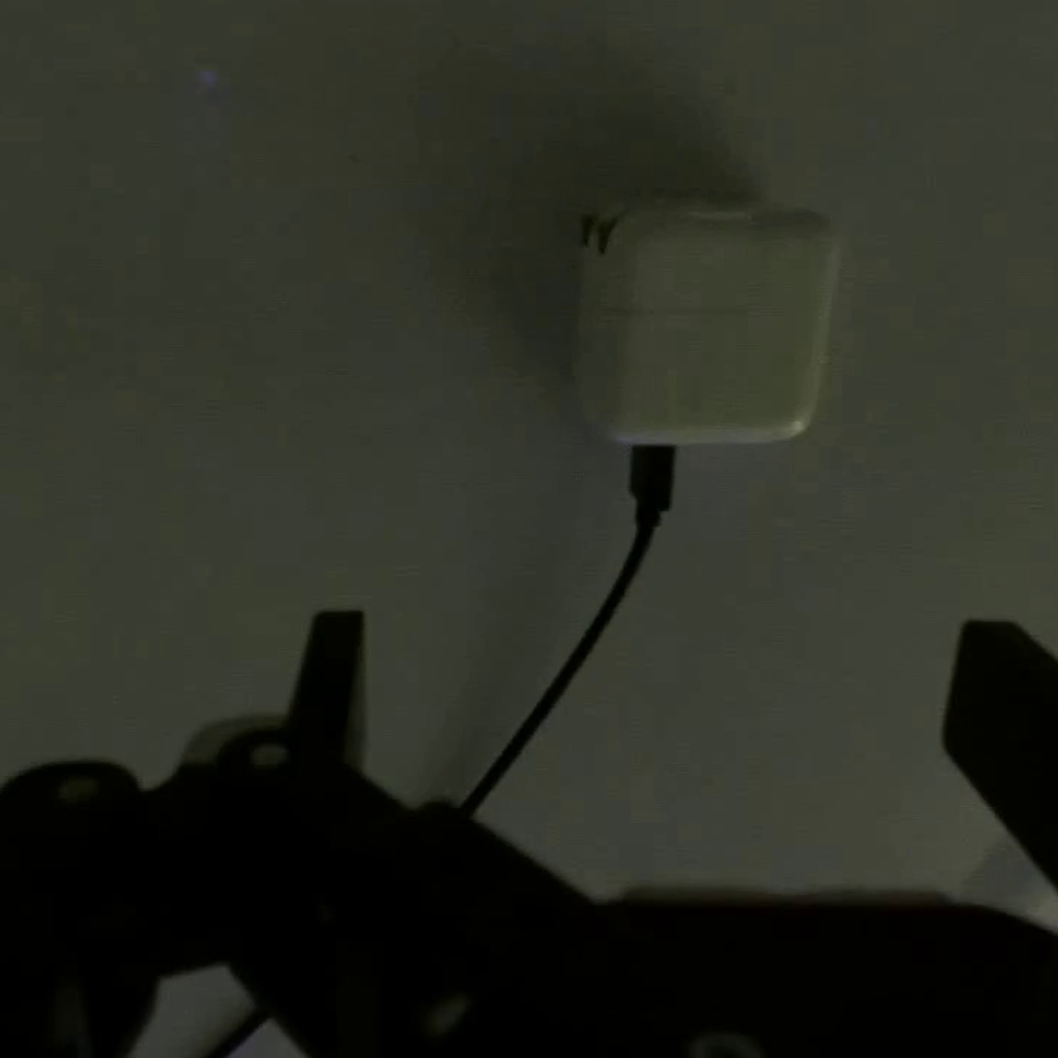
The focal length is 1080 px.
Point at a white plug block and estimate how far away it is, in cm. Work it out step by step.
Pixel: (710, 276)
Edges: (581, 320), (826, 331)
Size in pixels = sqrt((826 - 581)^2 + (331 - 320)^2) = 245 px
Real size: about 4.7 cm
Depth = focal length * real size / size in pixels = 1080 * 4.7 / 245 = 20.7 cm
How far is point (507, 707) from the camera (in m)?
0.264
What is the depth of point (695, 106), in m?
0.220
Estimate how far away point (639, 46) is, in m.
0.214
